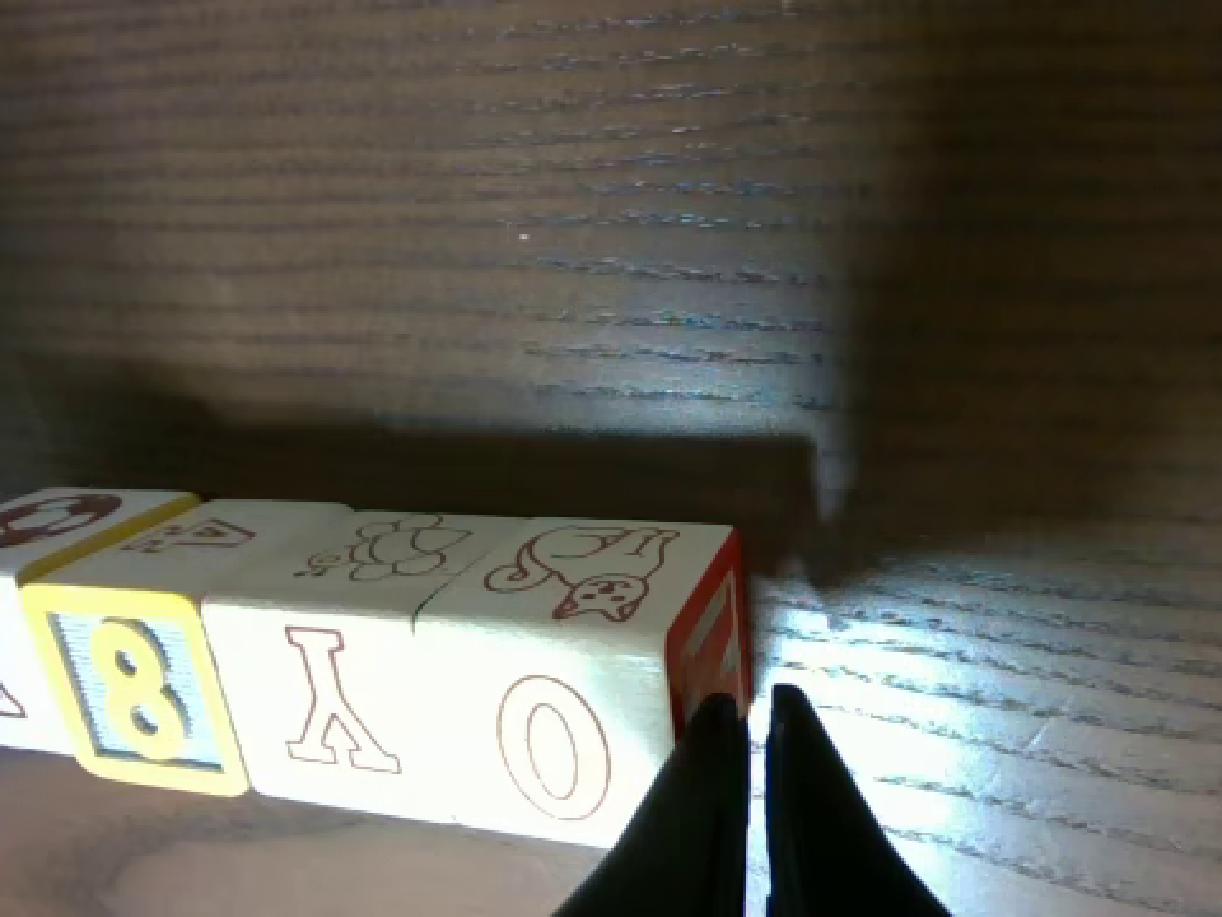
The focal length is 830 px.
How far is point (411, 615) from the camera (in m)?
0.09
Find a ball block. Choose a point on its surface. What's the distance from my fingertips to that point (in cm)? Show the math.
Where the fingertips would meet: at (731, 758), depth ~ 9.5 cm
Ball block: at (309, 620), depth ~ 9.5 cm
Ahead = object depth - fingertip depth = 9.5 - 9.5 = 0.0 cm
Right of the fingertips ~ -4.9 cm
Down from the fingertips ~ -1.6 cm
Total distance = sqrt(ahead**2 + right**2 + down**2) = sqrt(0.0**2 + (-4.9)**2 + (-1.6)**2) = 5.2 cm
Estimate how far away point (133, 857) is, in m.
0.17
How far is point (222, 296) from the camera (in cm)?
12.0
